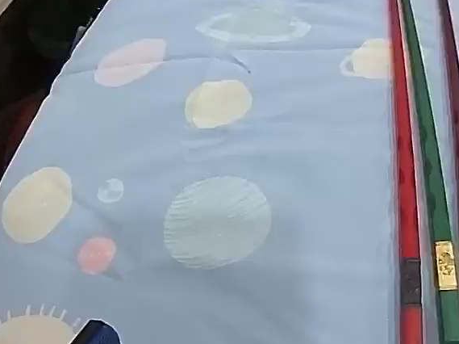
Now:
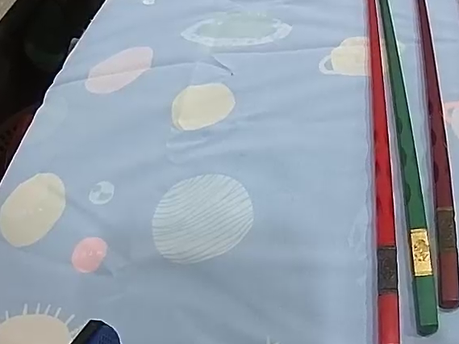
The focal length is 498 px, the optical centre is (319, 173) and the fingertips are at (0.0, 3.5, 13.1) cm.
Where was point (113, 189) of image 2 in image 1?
[123, 187]
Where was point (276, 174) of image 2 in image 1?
[295, 178]
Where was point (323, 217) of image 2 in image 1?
[344, 225]
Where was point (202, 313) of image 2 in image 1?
[216, 321]
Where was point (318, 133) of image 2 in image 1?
[338, 137]
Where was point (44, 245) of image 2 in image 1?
[49, 243]
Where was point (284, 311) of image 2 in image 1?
[301, 321]
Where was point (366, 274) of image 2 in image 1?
[388, 286]
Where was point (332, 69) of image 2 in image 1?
[353, 71]
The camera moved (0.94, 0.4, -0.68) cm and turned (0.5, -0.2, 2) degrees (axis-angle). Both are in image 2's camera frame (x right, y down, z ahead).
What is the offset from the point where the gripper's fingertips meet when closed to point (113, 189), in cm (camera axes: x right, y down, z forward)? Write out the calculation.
Same point in image 1: (123, 187)
Lens distortion: too large to triangulate
Depth: about 23.1 cm
Right of the camera: about -10.2 cm
Down from the camera: about 0.8 cm
From the fingertips = (right, down, depth) - fingertips = (-10.2, 0.8, 23.1) - (0.0, 3.5, 13.1) = (-10.2, -2.7, 10.0) cm
Would the fingertips close on that exact spot? no
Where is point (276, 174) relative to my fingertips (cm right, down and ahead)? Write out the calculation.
Same point in image 1: (295, 178)
Lens distortion: small
With the camera's turn undone = (295, 178) rotated by (-0.5, 0.2, -2) degrees = (297, 183)
Disparity in x = 297 - 276 = 21 px
Pixels from centre = 297 - 319 = -22 px
Depth = (focal length * move right - pixels from centre * move ahead) / disparity = (498 * 0.94 - (-22) * (-0.68)) / 21 = (468.12 - 14.96) / 21 = 453.16 / 21 = 21.6 cm
Right of the camera = (x - centre x) * depth / focal length = (276 - 319) * 21.6 / 498 = -1.9 cm
Down from the camera = (y - centre y) * depth / focal length = (174 - 173) * 21.6 / 498 = 0.0 cm
From the fingertips = (right, down, depth) - fingertips = (-1.9, 0.0, 21.6) - (0.0, 3.5, 13.1) = (-1.9, -3.5, 8.5) cm
Would the fingertips close on that exact spot? no
